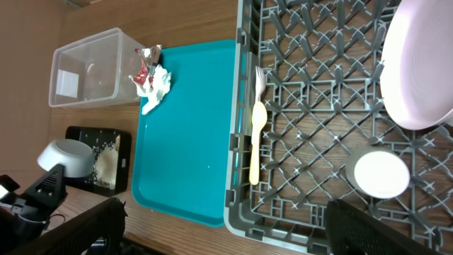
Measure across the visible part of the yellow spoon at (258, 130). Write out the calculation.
Real size ≈ 15.5 cm
Endpoints: (256, 184), (260, 101)
Apparent size = sqrt((260 - 256)^2 + (184 - 101)^2) = 83 px
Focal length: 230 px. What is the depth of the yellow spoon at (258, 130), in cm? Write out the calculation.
Depth = focal length * real size / apparent size = 230 * 15.5 / 83 = 43.0 cm
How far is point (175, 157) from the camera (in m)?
0.567
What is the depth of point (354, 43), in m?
0.401
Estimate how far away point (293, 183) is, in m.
0.418
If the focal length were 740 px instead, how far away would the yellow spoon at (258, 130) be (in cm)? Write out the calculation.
Depth = focal length * real size / apparent size = 740 * 15.5 / 83 = 138.2 cm
